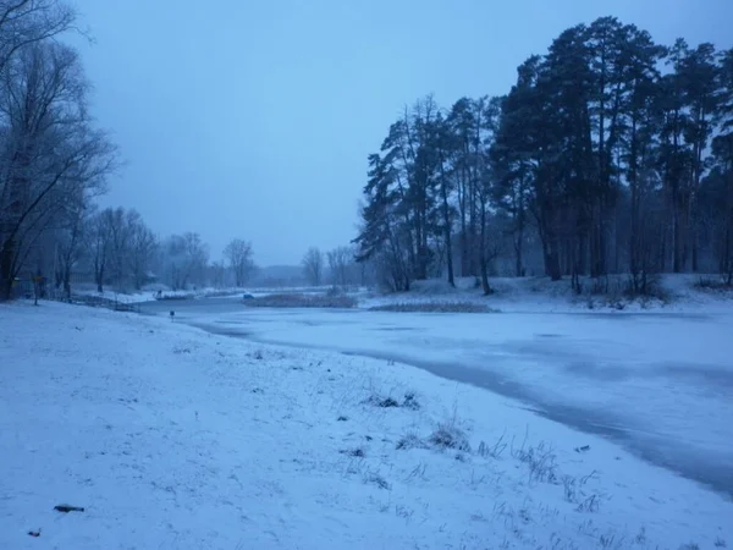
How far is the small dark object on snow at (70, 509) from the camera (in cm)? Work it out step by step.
Edges: (53, 508), (84, 508)
Actual size ~ 26.3 cm
Size in pixels = 84 - 53 = 31 px
Focal length ~ 540 px
Distance = focal length * actual size / size in pixels = 540 * 26.3 / 31 = 458.1 cm
